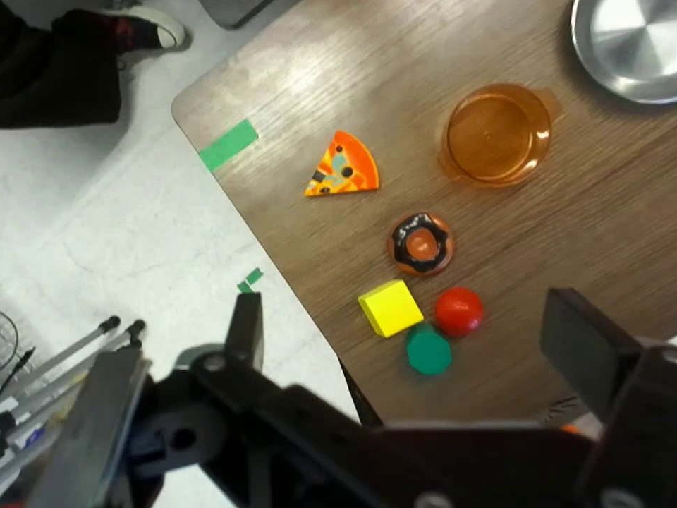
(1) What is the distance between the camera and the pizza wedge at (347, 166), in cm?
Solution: 47.6
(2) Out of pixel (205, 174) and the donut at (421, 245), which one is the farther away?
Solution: pixel (205, 174)
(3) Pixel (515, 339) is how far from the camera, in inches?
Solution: 19.5
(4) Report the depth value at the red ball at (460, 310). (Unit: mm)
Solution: 462
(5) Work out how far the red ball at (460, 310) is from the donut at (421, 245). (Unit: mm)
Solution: 67
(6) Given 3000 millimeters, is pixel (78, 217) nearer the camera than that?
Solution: Yes
